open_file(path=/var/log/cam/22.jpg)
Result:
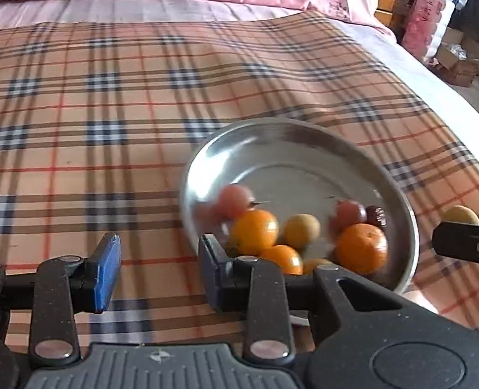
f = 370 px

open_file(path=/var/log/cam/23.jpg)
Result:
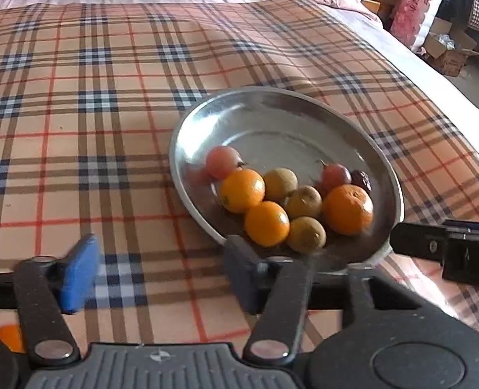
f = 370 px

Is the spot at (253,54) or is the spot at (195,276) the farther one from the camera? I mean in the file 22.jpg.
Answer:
the spot at (253,54)
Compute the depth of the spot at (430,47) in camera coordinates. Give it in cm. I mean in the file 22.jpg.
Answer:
204 cm
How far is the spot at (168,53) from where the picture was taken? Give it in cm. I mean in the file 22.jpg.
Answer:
46 cm
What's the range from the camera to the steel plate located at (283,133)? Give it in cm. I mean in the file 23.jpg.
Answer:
37 cm
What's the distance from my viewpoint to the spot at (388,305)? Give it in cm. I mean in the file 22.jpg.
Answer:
8 cm
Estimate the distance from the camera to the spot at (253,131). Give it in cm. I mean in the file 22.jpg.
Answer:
35 cm
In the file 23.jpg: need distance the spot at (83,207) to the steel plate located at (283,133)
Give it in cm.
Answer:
21 cm
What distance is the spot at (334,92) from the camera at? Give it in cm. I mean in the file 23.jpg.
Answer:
41 cm
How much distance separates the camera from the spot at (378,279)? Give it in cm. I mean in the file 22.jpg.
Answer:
28 cm
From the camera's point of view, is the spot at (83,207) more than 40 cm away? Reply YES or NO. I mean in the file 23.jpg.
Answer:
NO
